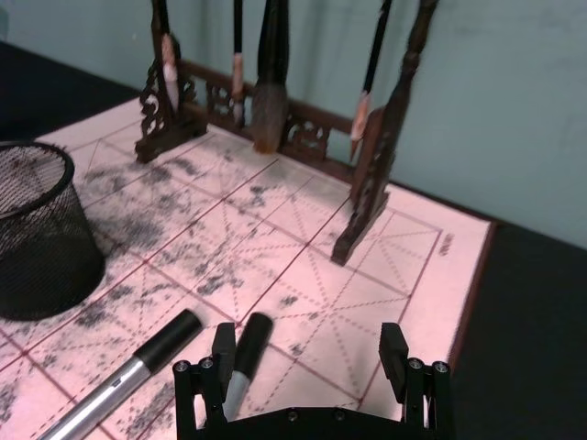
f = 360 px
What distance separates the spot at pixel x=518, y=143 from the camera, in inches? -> about 13.7 inches
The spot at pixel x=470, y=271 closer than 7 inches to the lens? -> no
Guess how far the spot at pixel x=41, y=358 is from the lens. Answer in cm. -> about 23.6 centimeters
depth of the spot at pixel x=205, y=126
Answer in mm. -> about 460 millimeters
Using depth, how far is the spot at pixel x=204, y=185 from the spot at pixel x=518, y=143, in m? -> about 0.317 meters
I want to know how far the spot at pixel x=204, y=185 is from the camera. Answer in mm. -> about 384 millimeters
